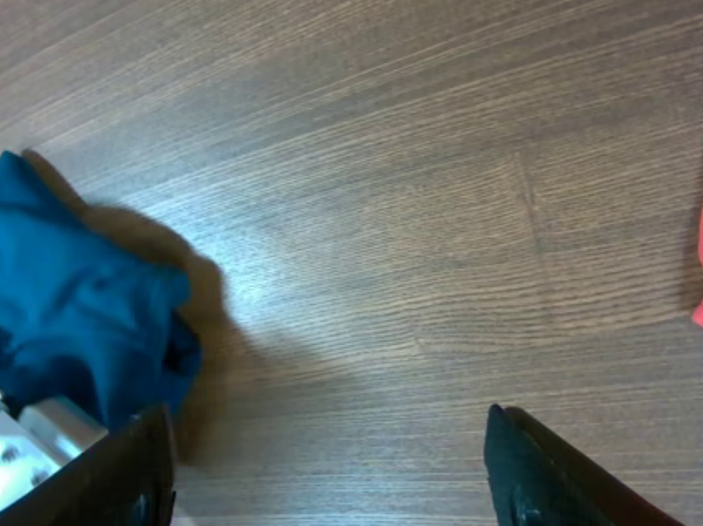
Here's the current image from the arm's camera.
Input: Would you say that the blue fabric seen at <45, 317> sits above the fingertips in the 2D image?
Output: yes
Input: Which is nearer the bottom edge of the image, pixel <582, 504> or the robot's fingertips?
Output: pixel <582, 504>
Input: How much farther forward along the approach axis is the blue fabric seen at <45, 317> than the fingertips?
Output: 21.4 centimeters
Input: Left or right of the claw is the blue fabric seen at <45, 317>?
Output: left
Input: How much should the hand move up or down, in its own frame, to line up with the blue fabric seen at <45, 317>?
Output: down by 11.9 centimeters
